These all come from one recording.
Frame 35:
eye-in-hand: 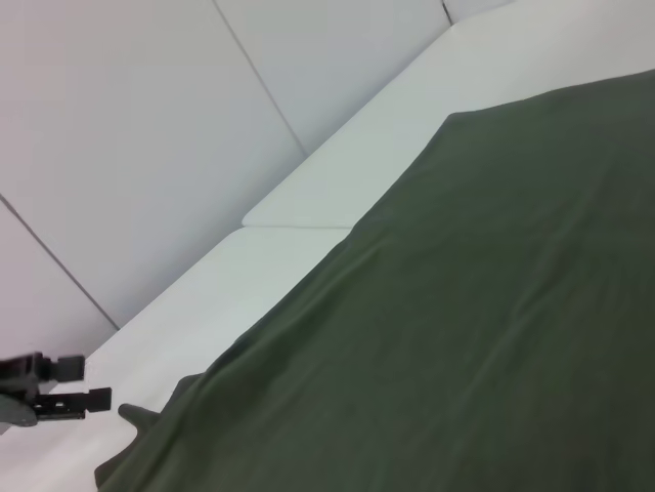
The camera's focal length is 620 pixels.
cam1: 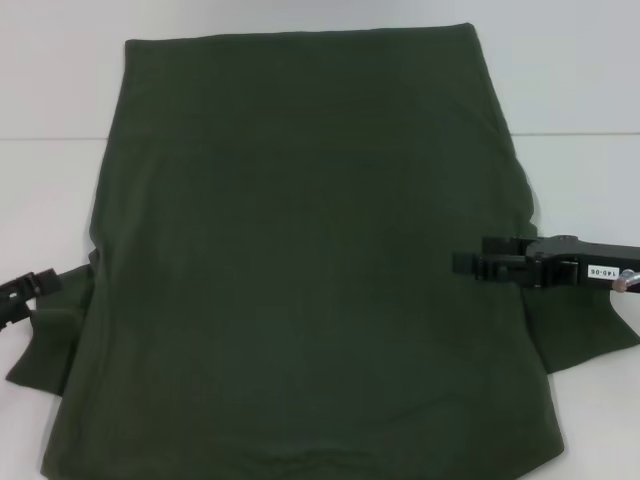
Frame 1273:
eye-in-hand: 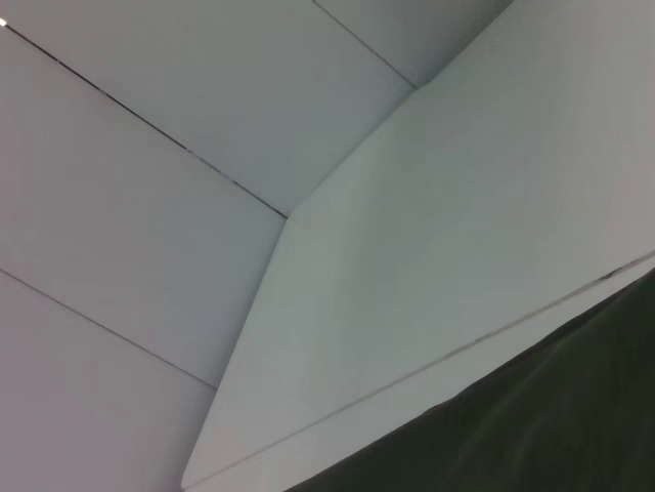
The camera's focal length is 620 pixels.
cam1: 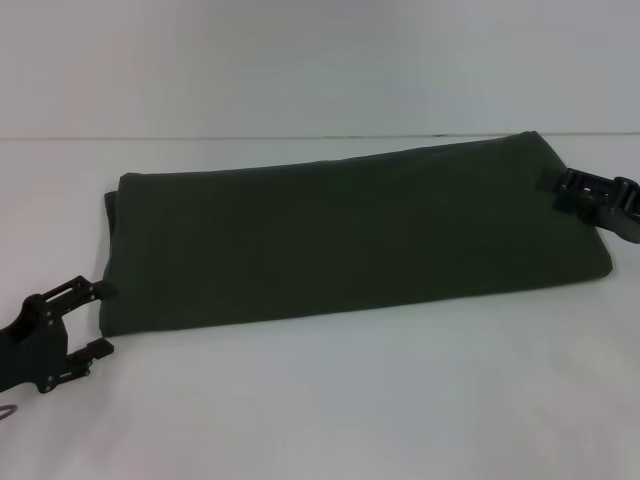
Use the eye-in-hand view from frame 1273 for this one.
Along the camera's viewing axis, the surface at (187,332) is 103.5cm out.
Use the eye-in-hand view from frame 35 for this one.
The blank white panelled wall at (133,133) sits 83.0cm from the camera.
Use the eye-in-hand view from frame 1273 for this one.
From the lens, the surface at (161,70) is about 104.9cm away.
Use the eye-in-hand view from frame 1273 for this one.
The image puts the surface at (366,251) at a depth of 78.7cm.
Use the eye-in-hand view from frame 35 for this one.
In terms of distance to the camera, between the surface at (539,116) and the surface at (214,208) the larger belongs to the surface at (214,208).
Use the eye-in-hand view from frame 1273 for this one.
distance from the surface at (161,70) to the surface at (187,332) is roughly 44.2cm
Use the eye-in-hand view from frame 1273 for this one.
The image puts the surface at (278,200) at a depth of 120.9cm.
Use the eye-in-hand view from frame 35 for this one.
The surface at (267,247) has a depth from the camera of 75.1cm.
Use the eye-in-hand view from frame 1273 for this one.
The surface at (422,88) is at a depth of 101.0cm.
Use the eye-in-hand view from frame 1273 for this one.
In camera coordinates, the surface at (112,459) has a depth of 89.1cm.
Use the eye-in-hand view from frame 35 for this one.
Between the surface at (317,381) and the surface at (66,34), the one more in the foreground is the surface at (317,381).
